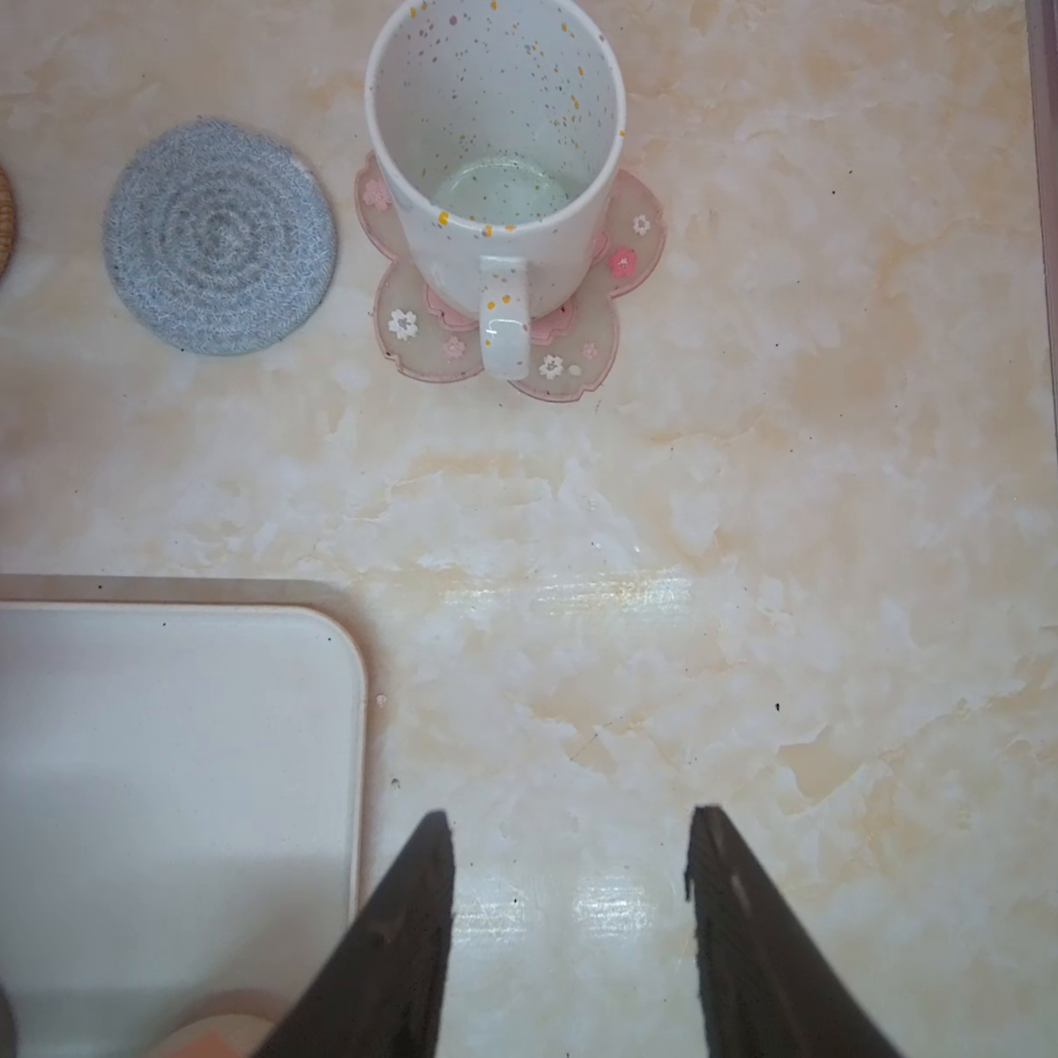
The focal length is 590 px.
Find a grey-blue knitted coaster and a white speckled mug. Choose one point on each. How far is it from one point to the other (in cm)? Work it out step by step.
Grey-blue knitted coaster: at (219, 222), depth: about 28.2 cm
White speckled mug: at (495, 93), depth: about 25.0 cm
Offset in the image plane: about 14.0 cm
Depth offset = 28.2 - 25.0 = 3.2 cm
Distance = sqrt(offset in the image plane^2 + depth offset^2) = sqrt(14.0^2 + 3.2^2) = 14.4 cm
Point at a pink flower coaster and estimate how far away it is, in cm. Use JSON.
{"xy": [424, 332], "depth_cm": 29.1}
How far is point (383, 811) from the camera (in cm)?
26.7
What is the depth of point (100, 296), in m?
0.279
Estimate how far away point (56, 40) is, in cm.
28.9
